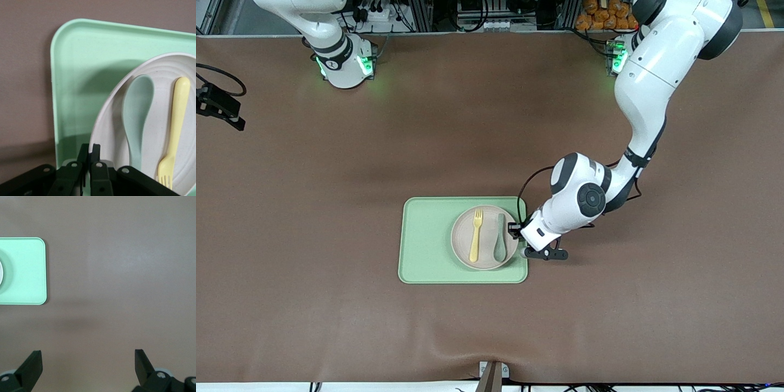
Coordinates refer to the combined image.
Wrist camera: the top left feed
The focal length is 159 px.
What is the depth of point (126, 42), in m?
0.193
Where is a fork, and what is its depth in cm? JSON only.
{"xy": [174, 122], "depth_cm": 19.6}
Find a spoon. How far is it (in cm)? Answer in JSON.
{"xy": [137, 106], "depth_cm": 15.6}
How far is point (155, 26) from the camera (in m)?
0.207
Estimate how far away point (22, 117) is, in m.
0.159
